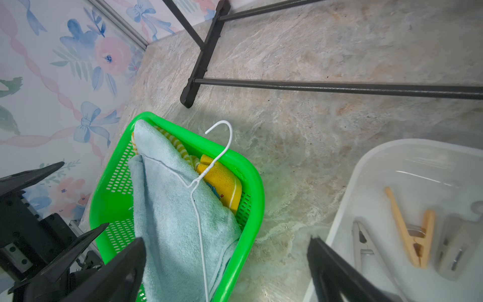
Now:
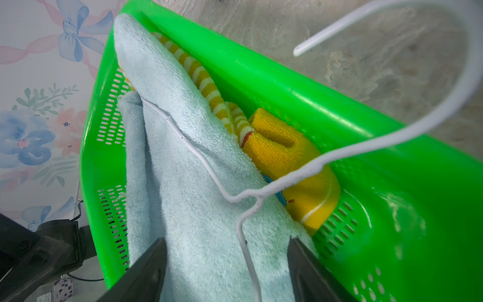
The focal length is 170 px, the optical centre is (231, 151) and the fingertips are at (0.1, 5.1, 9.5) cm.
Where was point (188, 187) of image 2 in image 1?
[170, 192]
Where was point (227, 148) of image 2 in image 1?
[188, 170]
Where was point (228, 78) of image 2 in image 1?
[190, 144]
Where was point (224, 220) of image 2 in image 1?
[187, 202]
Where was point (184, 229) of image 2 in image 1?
[167, 216]
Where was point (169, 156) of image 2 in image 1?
[160, 182]
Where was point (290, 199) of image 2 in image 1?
[221, 195]
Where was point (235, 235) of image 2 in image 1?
[192, 209]
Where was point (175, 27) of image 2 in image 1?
[164, 124]
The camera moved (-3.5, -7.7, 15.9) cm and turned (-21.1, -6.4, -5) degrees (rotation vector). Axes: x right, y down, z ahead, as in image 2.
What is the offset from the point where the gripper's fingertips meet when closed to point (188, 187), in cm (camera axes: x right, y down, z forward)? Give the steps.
Same point in image 1: (170, 192)
Lens distortion: small
Without the rotation = (170, 192) rotated by (21.1, 6.4, 5) degrees = (191, 124)
Parallax in y = 124 − 187 = -63 px
Pixels from centre = 124 − 151 = -27 px
Depth = (focal length × move down − pixels from centre × move ahead) / parallax = (170 × (-7.7) − (-27) × 15.9) / (-63) = (-1309 − (-429.3)) / (-63) = -879.7 / (-63) = 14.0 cm
Right of the camera ≈ -3.5 cm
Down from the camera ≈ 2.8 cm
From the fingertips = (right, down, depth) − fingertips = (-3.5, 2.8, 14.0) − (0.1, 5.1, 9.5) = (-3.6, -2.3, 4.5) cm
Between the fingers? no
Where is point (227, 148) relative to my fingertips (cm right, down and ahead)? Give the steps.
Same point in image 1: (188, 170)
Lens distortion: small, but non-square pixels can throw off triangulation
Depth by eye ≈ 11.7 cm
Right of the camera = (x − centre x) × depth / focal length = (227 − 231) × 11.7 / 170 = -0.3 cm
Down from the camera = (y − centre y) × depth / focal length = (148 − 151) × 11.7 / 170 = -0.2 cm
From the fingertips = (right, down, depth) − fingertips = (-0.3, -0.2, 11.7) − (0.1, 5.1, 9.5) = (-0.4, -5.3, 2.2) cm
Between the fingers? no
